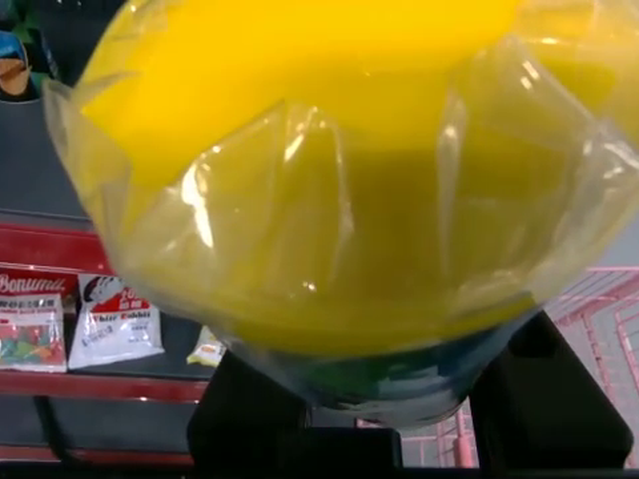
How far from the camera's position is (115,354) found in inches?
27.53

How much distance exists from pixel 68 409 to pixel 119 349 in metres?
0.46

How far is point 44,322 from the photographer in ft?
2.29

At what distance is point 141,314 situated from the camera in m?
0.71

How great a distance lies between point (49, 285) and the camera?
0.71 meters

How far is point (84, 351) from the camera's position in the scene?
696 millimetres

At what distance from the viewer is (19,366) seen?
2.247 feet

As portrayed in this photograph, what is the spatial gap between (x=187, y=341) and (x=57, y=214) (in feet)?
1.37

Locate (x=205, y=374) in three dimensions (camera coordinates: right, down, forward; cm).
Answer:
(-17.9, 21.5, 70.9)

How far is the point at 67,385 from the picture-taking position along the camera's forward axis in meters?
0.69

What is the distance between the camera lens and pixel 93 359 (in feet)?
2.28

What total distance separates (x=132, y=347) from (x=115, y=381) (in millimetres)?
57

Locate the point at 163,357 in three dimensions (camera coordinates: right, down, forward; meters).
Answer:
(-0.247, 0.188, 0.714)

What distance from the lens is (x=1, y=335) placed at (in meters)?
0.69

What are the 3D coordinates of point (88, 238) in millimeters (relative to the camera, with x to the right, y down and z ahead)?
(-178, -1, 350)
